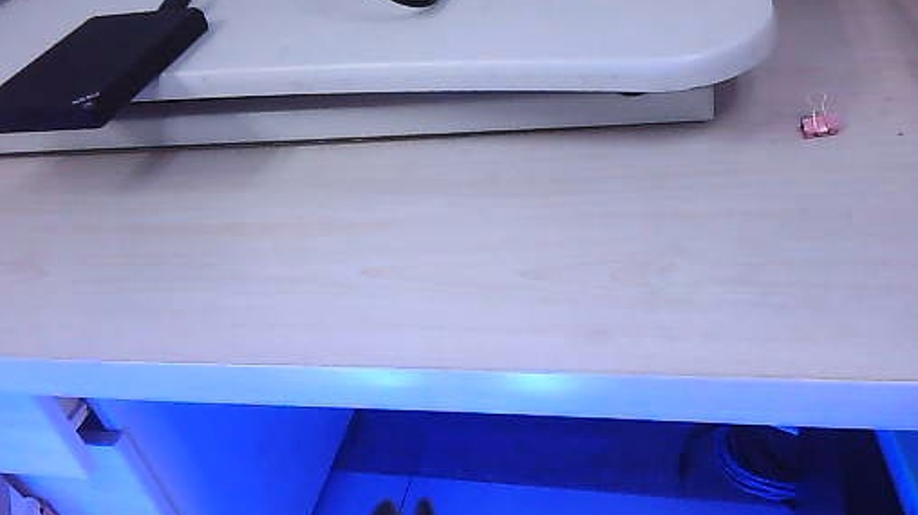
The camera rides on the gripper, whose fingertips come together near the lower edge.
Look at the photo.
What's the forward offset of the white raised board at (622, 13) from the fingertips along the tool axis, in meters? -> 0.335
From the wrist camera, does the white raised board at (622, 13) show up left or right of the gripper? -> right
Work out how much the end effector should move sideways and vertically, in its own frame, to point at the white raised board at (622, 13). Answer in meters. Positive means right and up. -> 0.069, -0.057
